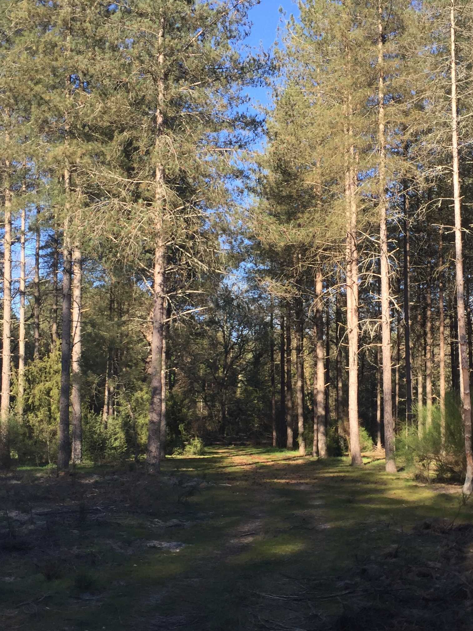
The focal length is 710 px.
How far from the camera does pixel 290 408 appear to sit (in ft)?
126

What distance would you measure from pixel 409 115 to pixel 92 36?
8.99 m

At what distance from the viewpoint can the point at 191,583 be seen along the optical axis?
8.17 metres

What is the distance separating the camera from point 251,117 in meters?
20.1

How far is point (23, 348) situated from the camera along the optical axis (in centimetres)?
3141

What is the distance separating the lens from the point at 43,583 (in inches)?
315

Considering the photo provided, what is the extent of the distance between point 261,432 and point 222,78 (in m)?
31.4

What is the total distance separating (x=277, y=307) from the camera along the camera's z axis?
107ft

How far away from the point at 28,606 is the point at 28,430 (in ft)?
67.4

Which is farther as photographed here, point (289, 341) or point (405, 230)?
point (289, 341)

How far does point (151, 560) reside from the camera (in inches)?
371

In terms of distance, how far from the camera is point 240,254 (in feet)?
68.9

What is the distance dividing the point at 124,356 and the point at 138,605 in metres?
26.7

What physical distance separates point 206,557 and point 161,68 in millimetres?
13714

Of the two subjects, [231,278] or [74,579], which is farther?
[231,278]

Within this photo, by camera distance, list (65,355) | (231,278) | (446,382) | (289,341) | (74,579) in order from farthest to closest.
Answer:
(289,341) → (446,382) → (231,278) → (65,355) → (74,579)

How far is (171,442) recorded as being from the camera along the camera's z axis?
1304 inches

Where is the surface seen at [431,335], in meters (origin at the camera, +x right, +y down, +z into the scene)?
(9.33, 0.94, 33.27)

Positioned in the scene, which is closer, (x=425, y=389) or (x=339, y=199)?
(x=339, y=199)

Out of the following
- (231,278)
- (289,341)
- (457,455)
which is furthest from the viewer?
(289,341)

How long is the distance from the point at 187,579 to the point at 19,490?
8.28 m

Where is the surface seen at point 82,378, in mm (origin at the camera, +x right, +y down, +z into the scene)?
(-5537, 2282, 25993)

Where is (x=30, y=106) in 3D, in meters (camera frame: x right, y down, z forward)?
(-6.07, -6.17, 21.60)
